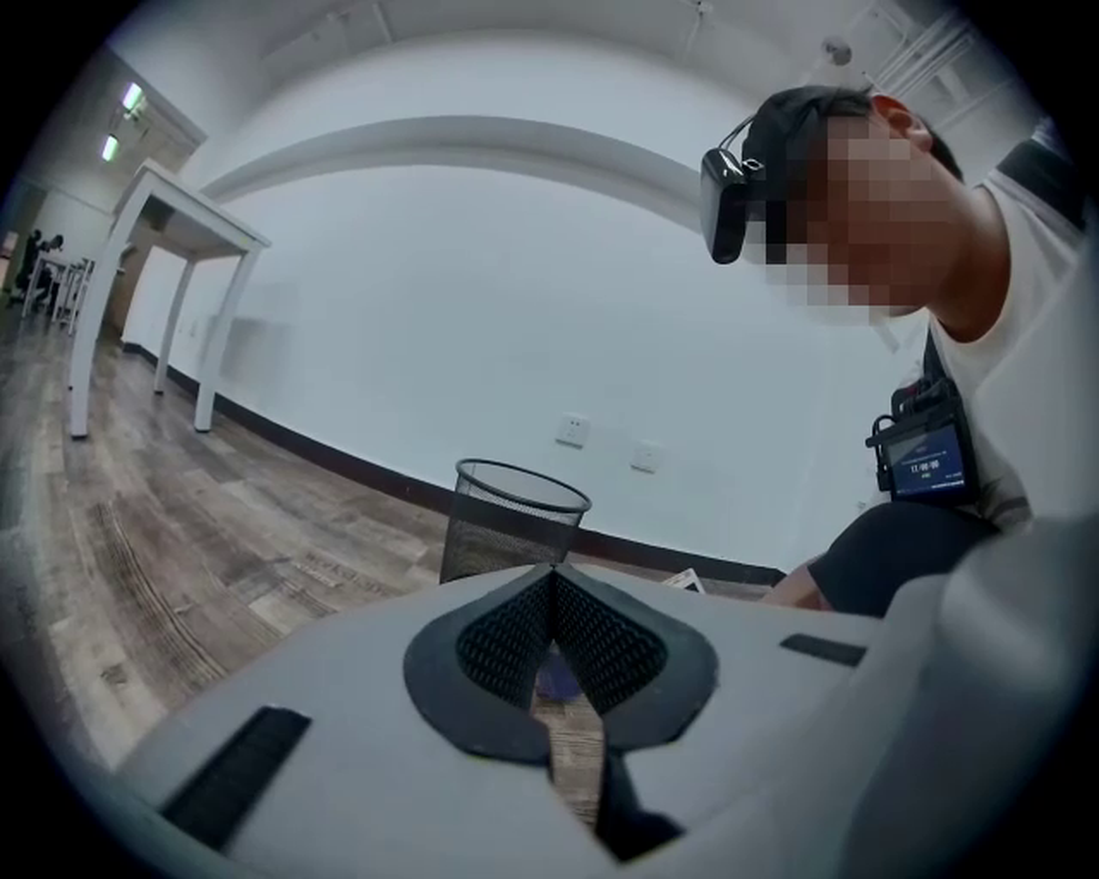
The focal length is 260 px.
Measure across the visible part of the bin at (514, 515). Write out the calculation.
True size: about 19.7 cm
Edge pixels: (448, 518), (574, 539)
Size in pixels = sqrt((574 - 448)^2 + (539 - 518)^2) = 128 px
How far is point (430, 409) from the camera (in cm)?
79.6
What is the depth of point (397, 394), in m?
0.788
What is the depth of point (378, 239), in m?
0.757
